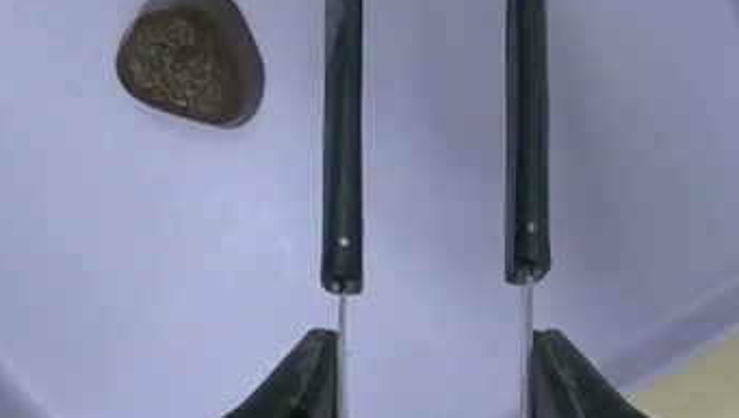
| lens-to-spot at pixel 92,115 distance (centimetres) | 22.7 |
| the spot at pixel 627,74 distance from the spot at pixel 737,395 (centimetres) | 10.5 |
| depth reading for the spot at pixel 410,35 (centimetres) | 22.4 |
| the spot at pixel 373,371 z-depth (centimetres) | 25.4 |
| measured depth of the spot at pixel 627,74 (centimetres) | 22.8 |
| the spot at pixel 737,395 camera distance (centimetres) | 26.6 |
| estimated depth of the spot at pixel 137,221 (centimetres) | 23.7 |
